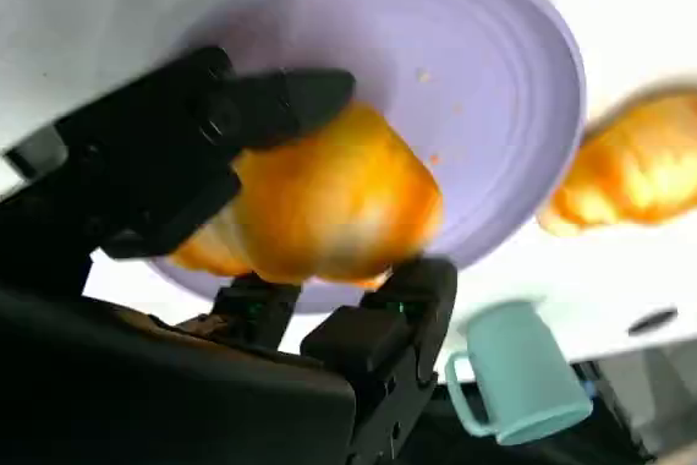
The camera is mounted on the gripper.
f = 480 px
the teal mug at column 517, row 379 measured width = 9.6 centimetres
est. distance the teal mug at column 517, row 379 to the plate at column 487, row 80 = 24.2 centimetres
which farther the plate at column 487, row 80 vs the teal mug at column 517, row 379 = The teal mug
